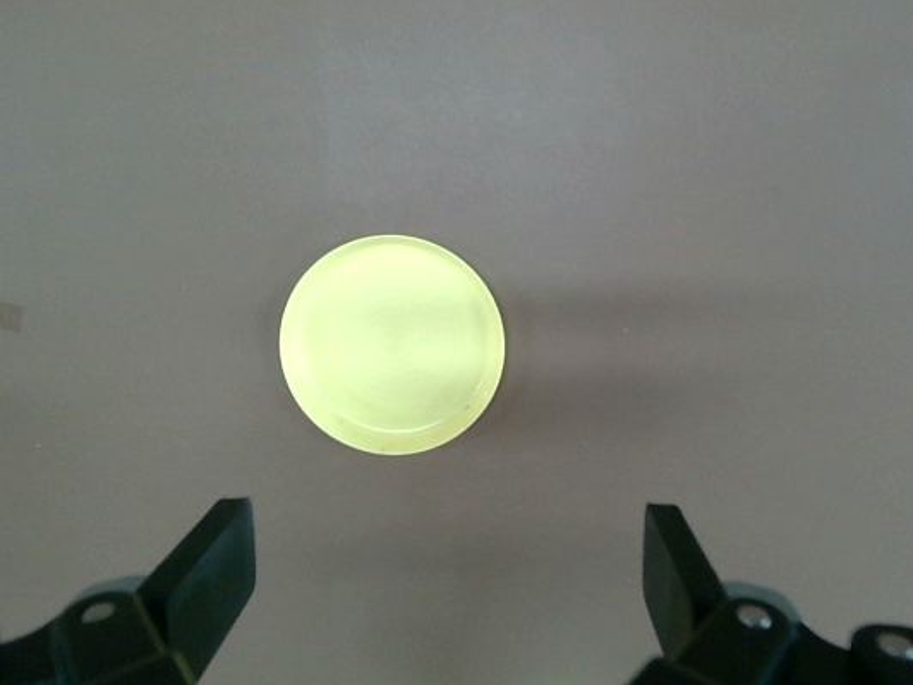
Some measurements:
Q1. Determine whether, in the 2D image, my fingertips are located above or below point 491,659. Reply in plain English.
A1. In the 2D image, the fingertips are above point 491,659.

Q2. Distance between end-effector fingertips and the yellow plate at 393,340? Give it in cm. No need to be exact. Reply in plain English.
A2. The yellow plate at 393,340 lies roughly 40 cm from the fingertips.

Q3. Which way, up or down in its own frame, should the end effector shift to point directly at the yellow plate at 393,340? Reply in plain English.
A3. In the gripper's frame, the vertical direction toward the yellow plate at 393,340 is down.

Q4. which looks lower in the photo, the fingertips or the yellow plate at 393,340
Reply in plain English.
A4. The fingertips are lower in the photo.

